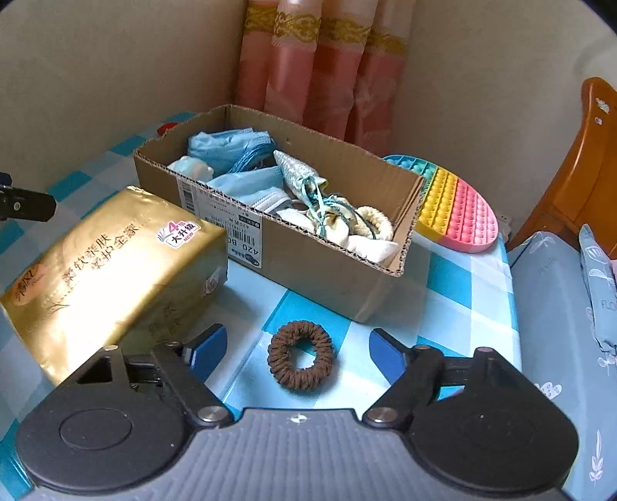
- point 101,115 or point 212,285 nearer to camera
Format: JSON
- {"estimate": "point 212,285"}
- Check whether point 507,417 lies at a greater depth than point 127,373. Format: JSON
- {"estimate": false}
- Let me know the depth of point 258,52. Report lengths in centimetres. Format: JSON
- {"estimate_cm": 44.3}
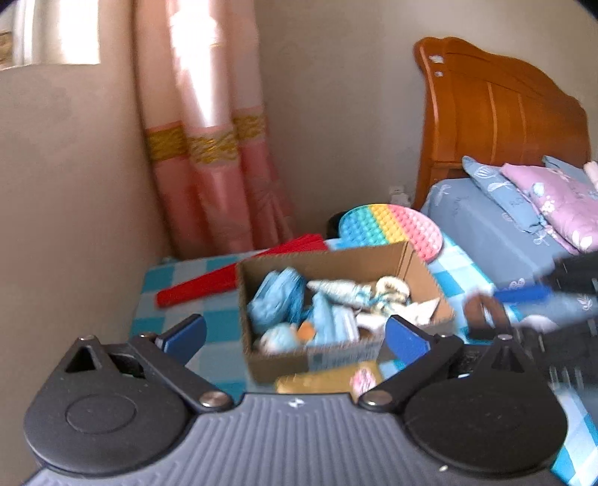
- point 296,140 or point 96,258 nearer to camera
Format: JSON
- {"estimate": "point 96,258"}
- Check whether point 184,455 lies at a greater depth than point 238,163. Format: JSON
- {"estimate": false}
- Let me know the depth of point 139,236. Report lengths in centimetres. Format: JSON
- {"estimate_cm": 42.5}
